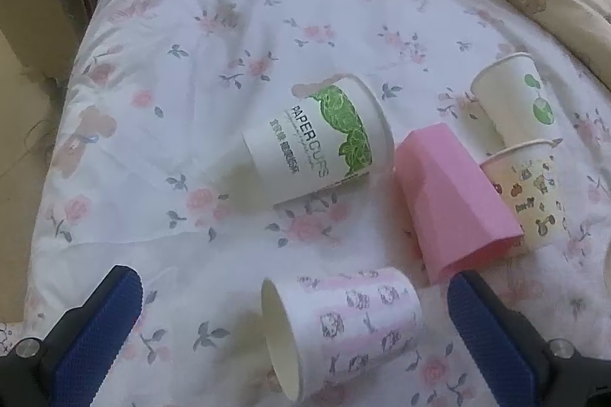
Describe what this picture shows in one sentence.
Several paper cups and a pink faceted object lie on a patterned cloth, with two dark gripper fingers visible at the bottom of the view.
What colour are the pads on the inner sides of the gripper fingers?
The pads are blue.
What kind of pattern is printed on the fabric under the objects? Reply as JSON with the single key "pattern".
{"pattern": "floral"}
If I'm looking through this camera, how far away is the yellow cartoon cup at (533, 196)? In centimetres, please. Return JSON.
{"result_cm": 20.1}
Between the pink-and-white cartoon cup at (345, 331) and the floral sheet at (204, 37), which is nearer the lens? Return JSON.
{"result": "pink-and-white cartoon cup"}
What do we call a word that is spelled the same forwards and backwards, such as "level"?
It is called a palindrome.
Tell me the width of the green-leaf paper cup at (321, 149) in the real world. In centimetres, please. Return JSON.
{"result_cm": 5.7}
